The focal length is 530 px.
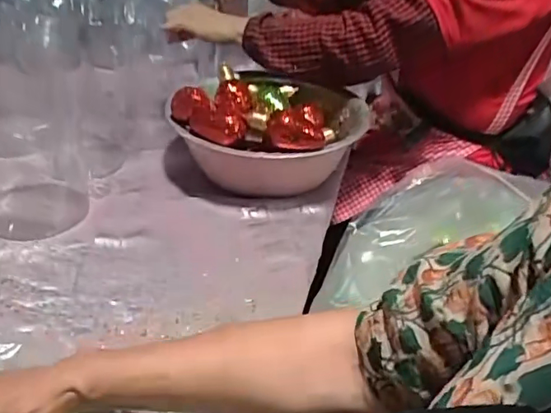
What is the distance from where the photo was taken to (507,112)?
0.917 meters

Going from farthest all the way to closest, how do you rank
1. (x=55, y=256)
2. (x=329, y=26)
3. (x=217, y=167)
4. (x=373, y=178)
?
(x=373, y=178) → (x=329, y=26) → (x=217, y=167) → (x=55, y=256)

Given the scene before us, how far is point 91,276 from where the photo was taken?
61.3cm

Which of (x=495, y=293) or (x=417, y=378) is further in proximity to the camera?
(x=417, y=378)

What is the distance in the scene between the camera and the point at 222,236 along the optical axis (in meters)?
0.680

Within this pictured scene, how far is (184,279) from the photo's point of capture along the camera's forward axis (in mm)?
611

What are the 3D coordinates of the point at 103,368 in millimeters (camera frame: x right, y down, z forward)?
(-120, 113, 371)

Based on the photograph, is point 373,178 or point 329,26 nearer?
point 329,26

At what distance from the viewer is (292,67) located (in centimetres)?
84.2

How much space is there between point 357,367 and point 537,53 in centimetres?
72.5

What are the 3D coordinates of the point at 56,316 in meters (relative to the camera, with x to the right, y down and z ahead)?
(-0.230, 0.115, 0.557)

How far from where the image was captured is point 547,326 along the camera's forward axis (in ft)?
0.663

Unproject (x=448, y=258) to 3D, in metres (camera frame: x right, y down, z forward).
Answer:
(0.107, 0.032, 0.332)

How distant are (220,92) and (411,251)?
37.2 centimetres

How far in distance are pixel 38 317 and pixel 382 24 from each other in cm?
59.7

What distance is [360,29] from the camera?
0.785 metres

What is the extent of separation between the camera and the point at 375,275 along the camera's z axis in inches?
27.79

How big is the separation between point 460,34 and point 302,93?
25.3cm

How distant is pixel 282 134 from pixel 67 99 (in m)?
0.400

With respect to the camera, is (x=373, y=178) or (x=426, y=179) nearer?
(x=426, y=179)

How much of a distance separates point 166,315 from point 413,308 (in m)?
0.322

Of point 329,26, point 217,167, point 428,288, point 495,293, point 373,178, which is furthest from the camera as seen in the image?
point 373,178

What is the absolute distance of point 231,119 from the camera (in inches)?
26.62
